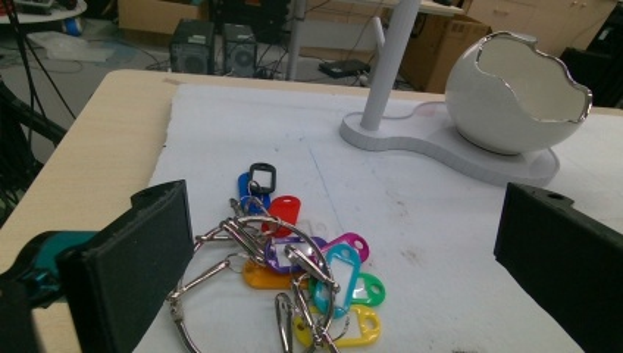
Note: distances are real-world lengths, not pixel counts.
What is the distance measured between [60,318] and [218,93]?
269 millimetres

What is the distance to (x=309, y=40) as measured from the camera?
6.015 ft

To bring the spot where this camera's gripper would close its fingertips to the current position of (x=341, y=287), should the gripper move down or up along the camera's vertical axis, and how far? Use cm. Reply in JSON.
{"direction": "down", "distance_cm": 5.7}

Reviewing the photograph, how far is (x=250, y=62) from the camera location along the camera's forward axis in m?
1.592

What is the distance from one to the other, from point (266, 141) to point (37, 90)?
182.7cm

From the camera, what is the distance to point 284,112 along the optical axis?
14.35 inches

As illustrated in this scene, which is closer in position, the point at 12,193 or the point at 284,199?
the point at 284,199

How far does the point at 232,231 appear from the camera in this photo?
19.3 centimetres

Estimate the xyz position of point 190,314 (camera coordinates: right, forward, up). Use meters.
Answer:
(-0.064, 0.167, -0.072)

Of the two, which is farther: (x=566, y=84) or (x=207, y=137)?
(x=566, y=84)

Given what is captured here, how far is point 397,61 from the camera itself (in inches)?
11.51

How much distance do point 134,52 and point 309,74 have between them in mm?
1163

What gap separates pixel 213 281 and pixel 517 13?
320.4 centimetres

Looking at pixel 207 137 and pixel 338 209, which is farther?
pixel 207 137

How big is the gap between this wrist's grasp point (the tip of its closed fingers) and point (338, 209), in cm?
14.0

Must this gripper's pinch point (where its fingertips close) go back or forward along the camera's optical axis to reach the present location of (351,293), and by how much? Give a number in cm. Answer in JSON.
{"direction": "forward", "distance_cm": 7.2}

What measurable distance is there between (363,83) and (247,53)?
36.70 inches

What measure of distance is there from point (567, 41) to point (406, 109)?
3.353m

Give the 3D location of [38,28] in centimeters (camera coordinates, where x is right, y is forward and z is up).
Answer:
(-170.2, 197.9, 92.3)

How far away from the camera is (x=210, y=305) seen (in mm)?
172

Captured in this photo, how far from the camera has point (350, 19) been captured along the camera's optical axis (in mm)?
1820

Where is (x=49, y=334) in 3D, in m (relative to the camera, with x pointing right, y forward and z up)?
(-0.134, 0.162, -0.081)

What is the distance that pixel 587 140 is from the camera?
46.1 cm

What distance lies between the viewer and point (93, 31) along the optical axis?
2.213 metres

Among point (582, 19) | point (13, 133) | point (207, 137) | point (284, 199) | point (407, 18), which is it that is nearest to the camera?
point (284, 199)

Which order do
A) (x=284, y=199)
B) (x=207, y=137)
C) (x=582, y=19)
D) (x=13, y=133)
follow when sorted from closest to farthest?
(x=284, y=199) < (x=207, y=137) < (x=13, y=133) < (x=582, y=19)

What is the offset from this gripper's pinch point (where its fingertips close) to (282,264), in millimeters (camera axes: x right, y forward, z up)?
(-26, 72, -43)
